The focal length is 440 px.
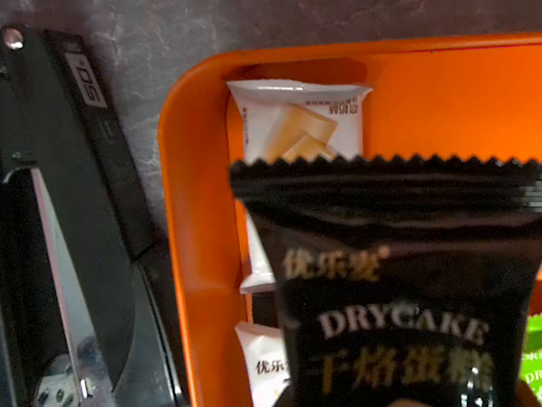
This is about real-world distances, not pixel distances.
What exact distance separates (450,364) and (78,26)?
18.5 centimetres

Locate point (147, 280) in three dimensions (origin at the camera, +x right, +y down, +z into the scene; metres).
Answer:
(-0.041, 0.025, 0.187)

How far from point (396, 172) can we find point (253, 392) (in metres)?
0.134

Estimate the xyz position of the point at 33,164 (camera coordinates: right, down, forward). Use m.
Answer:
(-0.078, -0.014, 0.185)

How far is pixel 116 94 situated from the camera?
7.85 inches

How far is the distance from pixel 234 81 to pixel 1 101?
7.7 centimetres

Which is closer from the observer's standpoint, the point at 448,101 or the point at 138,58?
the point at 448,101

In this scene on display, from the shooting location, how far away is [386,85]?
16.9 centimetres

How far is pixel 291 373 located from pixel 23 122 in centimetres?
14.3

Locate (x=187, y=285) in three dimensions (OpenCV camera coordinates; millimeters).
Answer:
(-22, 22, 146)

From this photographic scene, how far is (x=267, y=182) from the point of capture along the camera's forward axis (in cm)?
7.1

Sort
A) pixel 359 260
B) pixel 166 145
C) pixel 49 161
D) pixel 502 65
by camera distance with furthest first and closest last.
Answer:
pixel 49 161 → pixel 502 65 → pixel 166 145 → pixel 359 260

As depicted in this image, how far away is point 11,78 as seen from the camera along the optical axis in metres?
0.178

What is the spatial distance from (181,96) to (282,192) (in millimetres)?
72

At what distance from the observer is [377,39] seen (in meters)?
0.168

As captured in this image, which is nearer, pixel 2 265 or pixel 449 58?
pixel 449 58

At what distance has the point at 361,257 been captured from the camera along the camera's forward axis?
0.069m

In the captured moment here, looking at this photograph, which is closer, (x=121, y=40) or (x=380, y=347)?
(x=380, y=347)

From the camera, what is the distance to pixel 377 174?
6.6 centimetres

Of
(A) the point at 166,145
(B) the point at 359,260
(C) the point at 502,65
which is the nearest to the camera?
(B) the point at 359,260

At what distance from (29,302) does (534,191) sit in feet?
0.617

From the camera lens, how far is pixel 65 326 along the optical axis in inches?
7.88

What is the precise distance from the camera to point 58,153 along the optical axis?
0.595 feet
